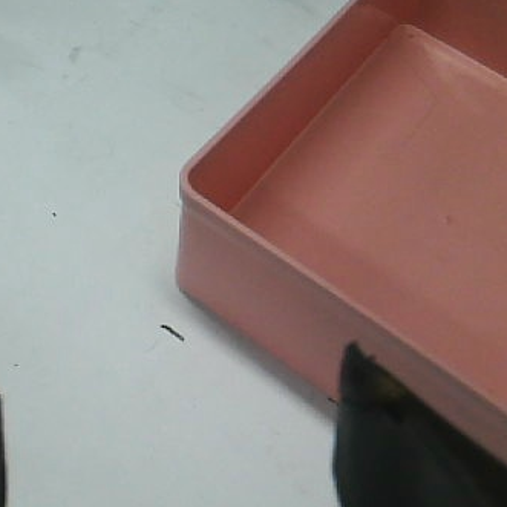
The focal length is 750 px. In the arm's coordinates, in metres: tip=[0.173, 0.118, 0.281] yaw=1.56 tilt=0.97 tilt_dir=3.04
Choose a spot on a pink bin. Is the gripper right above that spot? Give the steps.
Pink bin: at (425, 196)
Where the gripper would land: below the picture
Error right in the picture ≈ 0.207 m
Error up in the picture ≈ 0.250 m
Picture right, in the arm's axes = (cos(yaw), sin(yaw)) = (cos(1.56), sin(1.56)) = (0.011, 1.000)
Picture up, in the arm's axes = (-sin(yaw), cos(yaw)) = (-1.000, 0.011)
Move = error right × picture right + error up × picture up = 0.207 × (0.011, 1.000) + 0.250 × (-1.000, 0.011) = (-0.248, 0.210) m
Target = tip + move = (0.173, 0.118) + (-0.248, 0.210) = (-0.075, 0.328) m
Distance to move = √((-0.248)² + 0.210²) = 0.325 m
Lined up (within 0.02 m)? 0.325 ≥ 0.02, so no
